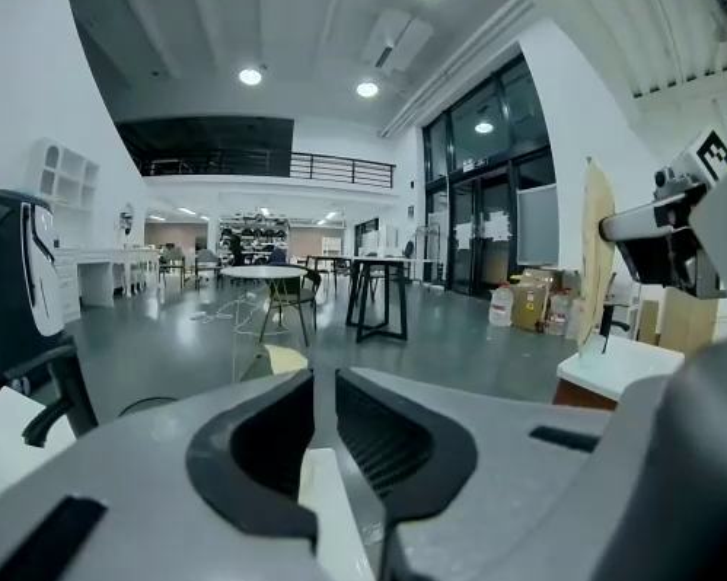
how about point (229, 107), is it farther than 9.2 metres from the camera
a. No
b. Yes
a
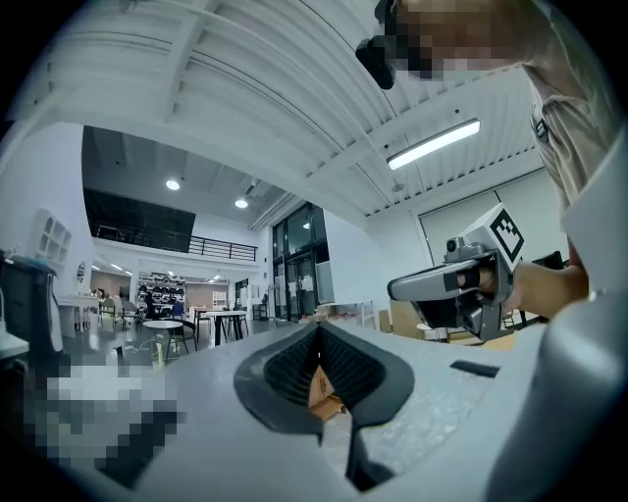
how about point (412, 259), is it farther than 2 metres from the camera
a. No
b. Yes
b
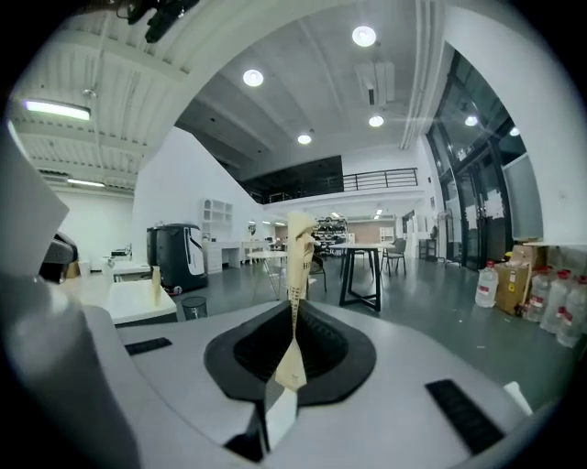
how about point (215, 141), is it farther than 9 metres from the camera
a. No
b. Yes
a
